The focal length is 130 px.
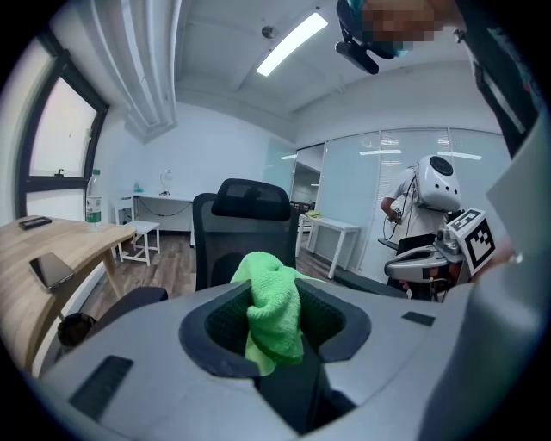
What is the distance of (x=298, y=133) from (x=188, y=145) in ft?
8.74

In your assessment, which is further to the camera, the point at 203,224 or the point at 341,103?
the point at 341,103

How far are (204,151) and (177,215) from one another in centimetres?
130.0

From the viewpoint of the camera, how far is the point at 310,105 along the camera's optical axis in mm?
2721

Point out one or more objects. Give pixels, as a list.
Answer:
- bottle (92, 202)

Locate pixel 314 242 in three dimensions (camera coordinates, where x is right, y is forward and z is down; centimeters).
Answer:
(83.4, 264.5, 52.5)

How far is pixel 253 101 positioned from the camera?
2.41 meters

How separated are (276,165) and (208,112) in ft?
6.26

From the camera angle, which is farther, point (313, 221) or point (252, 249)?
point (313, 221)

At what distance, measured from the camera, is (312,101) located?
2.51 meters

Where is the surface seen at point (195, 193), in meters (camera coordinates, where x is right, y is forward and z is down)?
(-1.494, 2.180, -0.454)

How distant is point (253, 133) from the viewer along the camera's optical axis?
2.58 meters

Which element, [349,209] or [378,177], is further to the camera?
[349,209]

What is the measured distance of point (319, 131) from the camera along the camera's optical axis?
2591mm

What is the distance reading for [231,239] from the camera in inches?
21.39

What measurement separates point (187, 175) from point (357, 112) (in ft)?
11.25

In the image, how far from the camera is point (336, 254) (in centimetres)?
173.2

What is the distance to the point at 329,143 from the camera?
2.46 m
